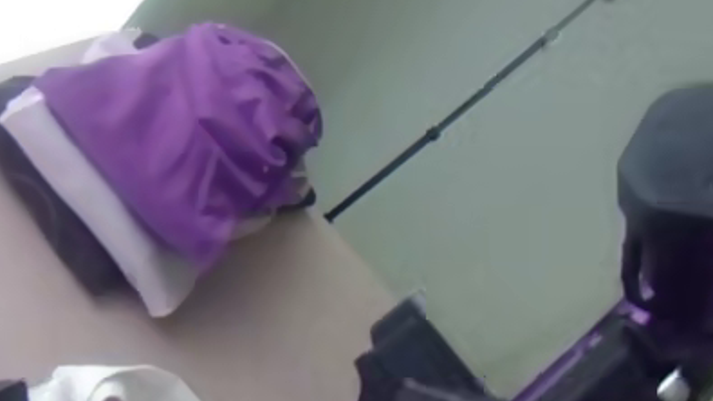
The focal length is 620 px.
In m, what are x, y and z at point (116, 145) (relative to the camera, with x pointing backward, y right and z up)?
(-0.383, -0.154, 0.037)

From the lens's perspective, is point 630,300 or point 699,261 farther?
point 630,300

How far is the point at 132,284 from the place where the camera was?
399 millimetres

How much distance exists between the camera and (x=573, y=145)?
67.48 inches

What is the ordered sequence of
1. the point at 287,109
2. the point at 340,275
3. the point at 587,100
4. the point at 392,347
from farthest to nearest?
the point at 587,100, the point at 340,275, the point at 287,109, the point at 392,347

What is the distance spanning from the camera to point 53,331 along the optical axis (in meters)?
0.34

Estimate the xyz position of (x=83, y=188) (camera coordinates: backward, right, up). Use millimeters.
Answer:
(-379, -177, 9)

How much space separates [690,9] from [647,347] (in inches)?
66.83

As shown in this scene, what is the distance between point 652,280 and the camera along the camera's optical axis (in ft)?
0.57

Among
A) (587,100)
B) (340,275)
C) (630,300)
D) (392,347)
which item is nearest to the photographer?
(630,300)

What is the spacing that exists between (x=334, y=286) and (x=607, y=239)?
1.36 m

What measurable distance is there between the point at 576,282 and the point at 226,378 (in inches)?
62.93

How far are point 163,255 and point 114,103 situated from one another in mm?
109

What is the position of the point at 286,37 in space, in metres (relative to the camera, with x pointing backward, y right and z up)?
(-1.782, -0.193, 0.480)

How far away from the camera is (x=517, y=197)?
179.7cm

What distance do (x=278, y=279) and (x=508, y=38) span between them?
4.262 ft

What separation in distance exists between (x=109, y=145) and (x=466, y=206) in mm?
1545

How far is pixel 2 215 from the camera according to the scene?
365 mm

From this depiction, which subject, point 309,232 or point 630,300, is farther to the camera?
point 309,232

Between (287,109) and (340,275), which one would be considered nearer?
(287,109)

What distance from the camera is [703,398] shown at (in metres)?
0.19

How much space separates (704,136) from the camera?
0.534 ft

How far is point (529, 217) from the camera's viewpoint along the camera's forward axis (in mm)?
1806
